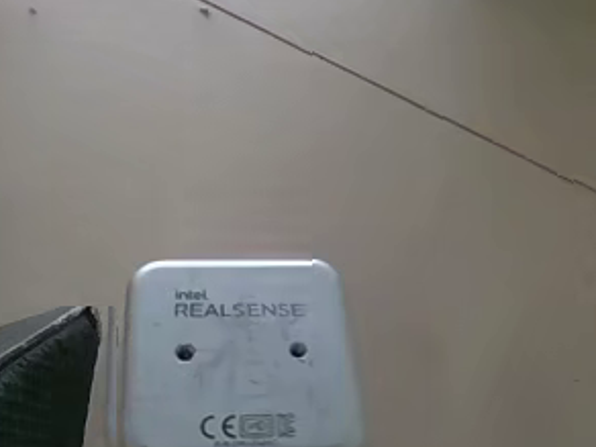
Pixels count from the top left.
what is distance of the spot at 578,203 to the camera
Give it in m. The camera is 0.207 m from the spot at 578,203.
Guess how far the spot at 239,419 is from the lens. Give it in m. Roughly 0.134 m.
Please tell me the depth of the spot at 443,370 as seen from the camera. Give it in m. Close to 0.169 m.
How far is the spot at 339,370 located from the spot at 72,419 (m)? That's roughly 0.060 m.
Looking at this photo, would you say the spot at 325,68 is nearer to the camera than the spot at 339,370? Write 1 for yes and 0 for no. 0
